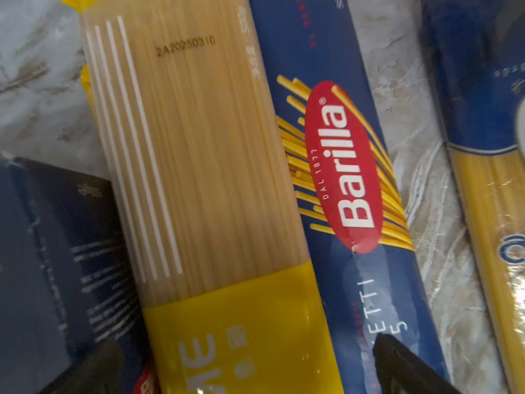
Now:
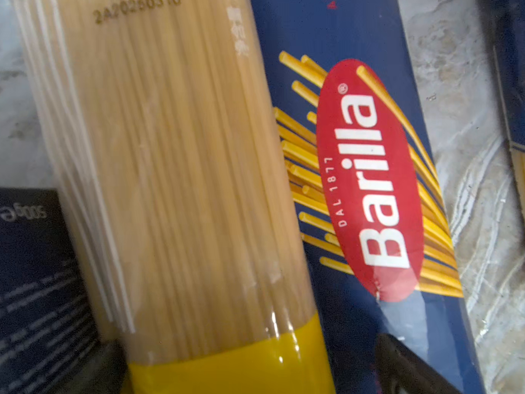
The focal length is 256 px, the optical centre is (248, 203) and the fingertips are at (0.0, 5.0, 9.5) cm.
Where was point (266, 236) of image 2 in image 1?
[271, 201]
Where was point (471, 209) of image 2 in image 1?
[423, 193]
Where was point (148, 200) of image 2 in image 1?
[195, 178]
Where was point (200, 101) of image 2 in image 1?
[228, 109]
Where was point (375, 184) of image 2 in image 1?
[347, 168]
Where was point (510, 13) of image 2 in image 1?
[440, 50]
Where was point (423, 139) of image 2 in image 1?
[379, 137]
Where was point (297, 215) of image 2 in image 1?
[293, 190]
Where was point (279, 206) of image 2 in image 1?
[281, 179]
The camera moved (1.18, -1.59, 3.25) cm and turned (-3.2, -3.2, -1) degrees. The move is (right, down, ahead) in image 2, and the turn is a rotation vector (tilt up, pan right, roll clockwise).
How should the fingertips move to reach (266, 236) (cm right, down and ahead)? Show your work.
Same point in image 1: (271, 201)
Lens distortion: small
Without the rotation = (271, 201) rotated by (3.2, 3.2, 1) degrees = (286, 187)
Disparity in y = 187 - 236 = -49 px
Pixels from centre = 187 - 203 = -16 px
Depth = (focal length * move down - pixels from centre * move ahead) / disparity = (256 * (-1.59) - (-16) * 3.25) / (-49) = (-407.04 - (-52)) / (-49) = -355.04 / (-49) = 7.2 cm
Right of the camera = (x - centre x) * depth / focal length = (266 - 248) * 7.2 / 256 = 0.5 cm
Down from the camera = (y - centre y) * depth / focal length = (236 - 203) * 7.2 / 256 = 0.9 cm
Offset = (right, down, depth) - fingertips = (0.5, 0.9, 7.2) - (0.0, 5.0, 9.5) = (0.5, -4.1, -2.3) cm
Between the fingers? no
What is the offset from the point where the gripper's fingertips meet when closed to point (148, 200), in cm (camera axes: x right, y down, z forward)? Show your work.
Same point in image 1: (195, 178)
Lens distortion: small
Without the rotation = (195, 178) rotated by (3.2, 3.2, 1) degrees = (210, 163)
Disparity in x = 210 - 148 = 62 px
Pixels from centre = 210 - 248 = -38 px
Depth = (focal length * move right - pixels from centre * move ahead) / disparity = (256 * 1.18 - (-38) * 3.25) / 62 = (302.08 - (-123.5)) / 62 = 425.58 / 62 = 6.9 cm
Right of the camera = (x - centre x) * depth / focal length = (148 - 248) * 6.9 / 256 = -2.7 cm
Down from the camera = (y - centre y) * depth / focal length = (200 - 203) * 6.9 / 256 = -0.1 cm
Offset = (right, down, depth) - fingertips = (-2.7, -0.1, 6.9) - (0.0, 5.0, 9.5) = (-2.7, -5.1, -2.6) cm
Between the fingers? no
